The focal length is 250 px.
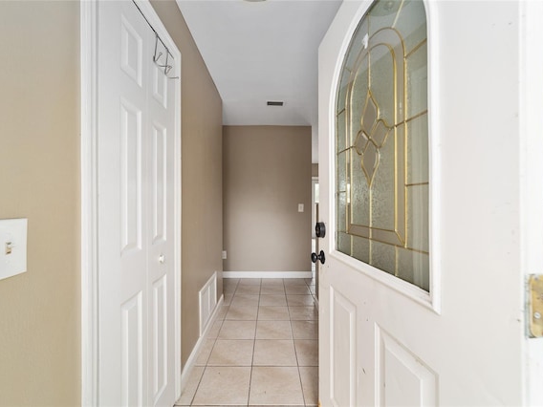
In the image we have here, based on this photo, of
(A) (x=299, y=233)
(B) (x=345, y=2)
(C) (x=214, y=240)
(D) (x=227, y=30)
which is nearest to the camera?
(B) (x=345, y=2)

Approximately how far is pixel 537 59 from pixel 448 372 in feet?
1.89

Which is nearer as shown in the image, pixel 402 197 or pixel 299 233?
pixel 402 197

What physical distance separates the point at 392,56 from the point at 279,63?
159cm

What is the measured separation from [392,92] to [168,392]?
1749 mm

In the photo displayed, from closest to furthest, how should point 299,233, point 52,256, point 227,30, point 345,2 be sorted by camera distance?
1. point 52,256
2. point 345,2
3. point 227,30
4. point 299,233

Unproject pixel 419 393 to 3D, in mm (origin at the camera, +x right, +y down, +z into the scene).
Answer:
(356, 456, 593)

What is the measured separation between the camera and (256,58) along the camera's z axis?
2.06 meters

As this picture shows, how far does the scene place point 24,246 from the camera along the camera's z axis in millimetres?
568

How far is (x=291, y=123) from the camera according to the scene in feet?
12.9

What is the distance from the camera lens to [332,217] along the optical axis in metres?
1.10

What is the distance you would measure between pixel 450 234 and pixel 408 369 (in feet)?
1.23

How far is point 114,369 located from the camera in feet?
2.84

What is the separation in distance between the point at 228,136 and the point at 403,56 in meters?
3.58

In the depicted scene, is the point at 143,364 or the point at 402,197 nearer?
the point at 402,197

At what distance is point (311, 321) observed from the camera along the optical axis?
247 cm

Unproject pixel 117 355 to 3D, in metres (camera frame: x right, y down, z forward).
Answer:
(-0.55, 0.54, 0.88)

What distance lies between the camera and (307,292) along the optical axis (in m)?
3.36

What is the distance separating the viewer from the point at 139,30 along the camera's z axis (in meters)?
1.04

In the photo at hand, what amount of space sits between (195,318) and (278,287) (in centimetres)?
191

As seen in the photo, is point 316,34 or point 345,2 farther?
point 316,34

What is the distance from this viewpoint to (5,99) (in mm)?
521

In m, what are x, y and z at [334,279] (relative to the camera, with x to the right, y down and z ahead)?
(0.27, 0.33, 1.06)
